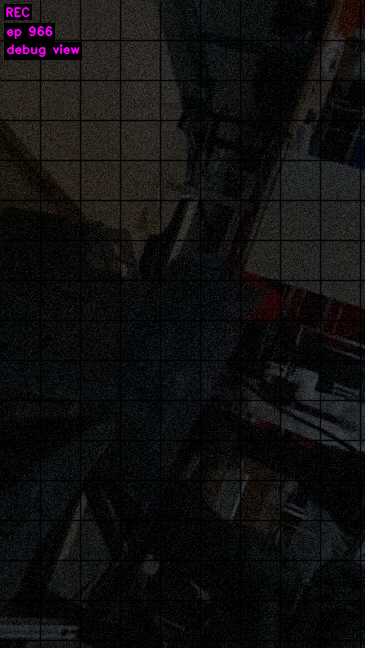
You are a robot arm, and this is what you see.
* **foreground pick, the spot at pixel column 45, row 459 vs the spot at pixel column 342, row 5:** the spot at pixel column 45, row 459
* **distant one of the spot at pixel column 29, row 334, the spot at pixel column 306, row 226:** the spot at pixel column 306, row 226
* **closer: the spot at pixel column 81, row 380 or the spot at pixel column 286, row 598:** the spot at pixel column 81, row 380
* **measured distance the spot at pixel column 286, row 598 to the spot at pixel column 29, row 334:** 402 mm
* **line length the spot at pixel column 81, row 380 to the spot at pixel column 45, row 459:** 17 mm
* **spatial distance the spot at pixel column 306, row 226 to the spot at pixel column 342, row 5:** 2622 mm
